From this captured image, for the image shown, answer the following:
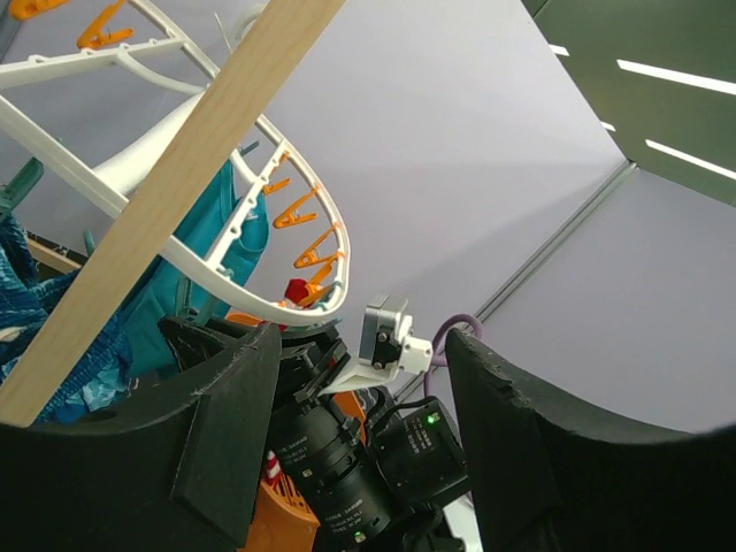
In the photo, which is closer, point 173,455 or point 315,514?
point 173,455

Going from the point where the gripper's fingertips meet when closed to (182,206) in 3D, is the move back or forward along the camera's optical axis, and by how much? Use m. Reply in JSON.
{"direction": "forward", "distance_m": 0.072}

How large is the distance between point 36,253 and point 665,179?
4.603 ft

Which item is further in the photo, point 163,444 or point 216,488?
point 216,488

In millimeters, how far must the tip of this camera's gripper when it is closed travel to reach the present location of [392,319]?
127

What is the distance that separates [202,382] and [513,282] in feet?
4.211

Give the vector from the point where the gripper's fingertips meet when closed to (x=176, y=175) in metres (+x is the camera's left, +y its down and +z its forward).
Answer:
(0.090, -0.069, 0.064)

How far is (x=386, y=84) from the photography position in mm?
899

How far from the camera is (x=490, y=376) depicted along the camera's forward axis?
3.95 inches

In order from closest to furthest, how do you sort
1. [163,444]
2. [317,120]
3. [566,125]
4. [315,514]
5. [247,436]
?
[163,444]
[247,436]
[315,514]
[317,120]
[566,125]

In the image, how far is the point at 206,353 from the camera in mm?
310

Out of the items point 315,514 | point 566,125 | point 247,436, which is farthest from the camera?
point 566,125

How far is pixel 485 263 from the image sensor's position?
1240 millimetres

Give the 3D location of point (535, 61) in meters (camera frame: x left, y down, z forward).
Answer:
(-0.364, -0.481, 0.977)

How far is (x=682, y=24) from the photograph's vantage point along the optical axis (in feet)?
7.436

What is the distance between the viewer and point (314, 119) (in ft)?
2.918

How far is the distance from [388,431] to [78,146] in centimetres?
77.7

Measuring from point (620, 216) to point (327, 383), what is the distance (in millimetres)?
1148

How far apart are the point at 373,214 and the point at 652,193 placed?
28.87 inches

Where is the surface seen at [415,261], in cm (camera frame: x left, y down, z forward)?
(-11.8, -4.8, 115.8)

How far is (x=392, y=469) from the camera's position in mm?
308

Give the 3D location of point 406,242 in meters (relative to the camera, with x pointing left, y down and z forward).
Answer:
(-0.091, -0.094, 1.115)

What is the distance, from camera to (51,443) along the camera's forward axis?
0.044m

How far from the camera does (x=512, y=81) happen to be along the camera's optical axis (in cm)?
98.3

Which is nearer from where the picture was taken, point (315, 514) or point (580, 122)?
point (315, 514)

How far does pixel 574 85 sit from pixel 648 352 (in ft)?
2.084

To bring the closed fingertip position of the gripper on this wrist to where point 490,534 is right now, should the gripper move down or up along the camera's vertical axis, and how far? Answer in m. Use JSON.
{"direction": "down", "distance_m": 0.037}
